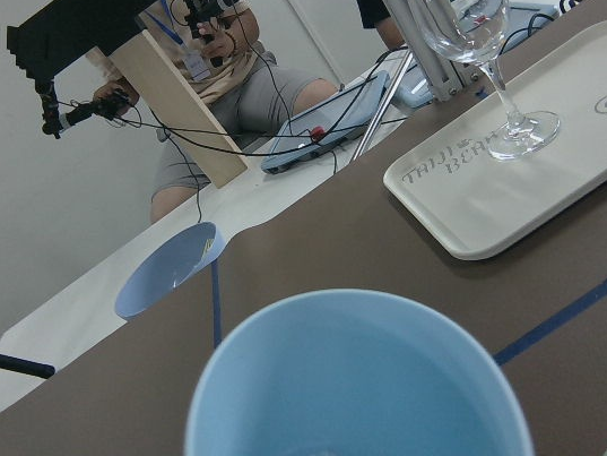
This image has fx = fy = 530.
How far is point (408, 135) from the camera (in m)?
0.66
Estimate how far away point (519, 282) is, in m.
0.37
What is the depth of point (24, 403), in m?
0.70
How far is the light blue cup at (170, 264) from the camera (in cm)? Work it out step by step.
True size ≈ 19.2 cm
Edges: (115, 304), (217, 231)
Size in pixels = √((217 − 115)² + (304 − 231)²) = 125 px
Distance = focal length × true size ÷ size in pixels = 530 × 19.2 ÷ 125 = 81.4 cm
